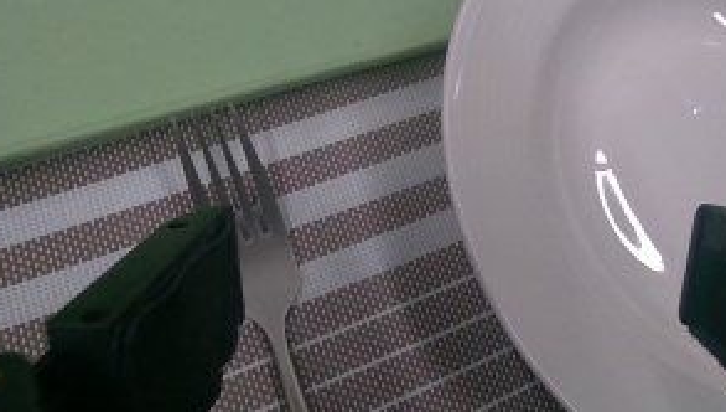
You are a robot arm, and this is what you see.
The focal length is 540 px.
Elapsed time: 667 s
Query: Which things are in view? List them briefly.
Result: Fork, plate, striped mat, green surface, gripper fingers
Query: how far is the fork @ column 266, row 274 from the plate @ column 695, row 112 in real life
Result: approximately 16.3 centimeters
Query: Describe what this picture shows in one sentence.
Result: A metal fork and a shiny white plate rest on a striped woven mat beside a light green surface, with dark gripper fingers at the edges of the view.
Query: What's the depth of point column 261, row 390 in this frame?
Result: approximately 16.0 centimeters
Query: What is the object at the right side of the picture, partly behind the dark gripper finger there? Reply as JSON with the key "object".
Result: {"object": "plate"}
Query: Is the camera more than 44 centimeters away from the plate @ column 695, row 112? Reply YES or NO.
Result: NO
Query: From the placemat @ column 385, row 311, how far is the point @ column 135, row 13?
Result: approximately 12.7 centimeters
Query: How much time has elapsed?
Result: 667 s
